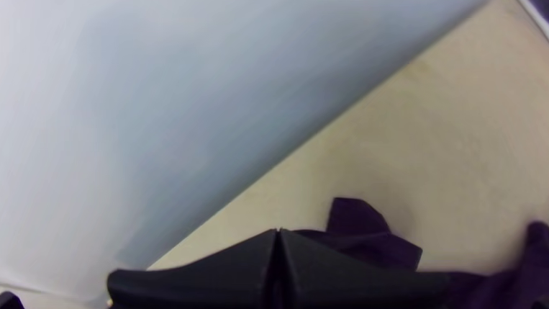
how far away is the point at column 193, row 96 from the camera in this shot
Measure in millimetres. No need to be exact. 311 millimeters, roughly.
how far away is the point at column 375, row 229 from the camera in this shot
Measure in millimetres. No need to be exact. 215 millimeters, roughly.
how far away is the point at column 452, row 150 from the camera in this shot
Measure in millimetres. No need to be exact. 217 millimeters, roughly.
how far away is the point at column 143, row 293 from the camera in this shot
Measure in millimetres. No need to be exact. 39 millimeters, roughly.
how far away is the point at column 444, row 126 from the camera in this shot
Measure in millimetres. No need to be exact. 230 millimeters, roughly.
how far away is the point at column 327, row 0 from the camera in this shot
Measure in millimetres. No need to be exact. 295 millimeters, roughly.
